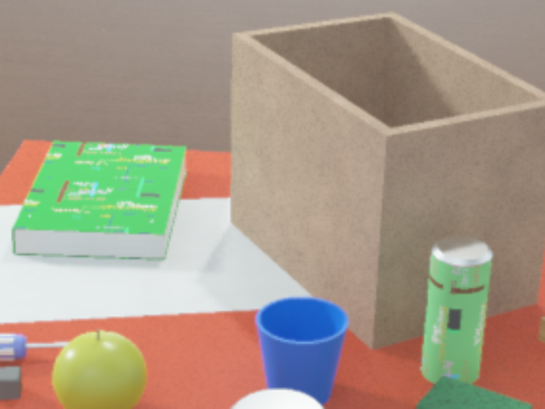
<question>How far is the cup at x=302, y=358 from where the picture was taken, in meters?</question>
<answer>Roughly 1.12 meters.</answer>
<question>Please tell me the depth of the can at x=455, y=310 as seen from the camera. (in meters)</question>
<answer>Roughly 1.15 meters.</answer>
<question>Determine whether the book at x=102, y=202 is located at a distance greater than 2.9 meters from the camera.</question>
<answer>No.</answer>
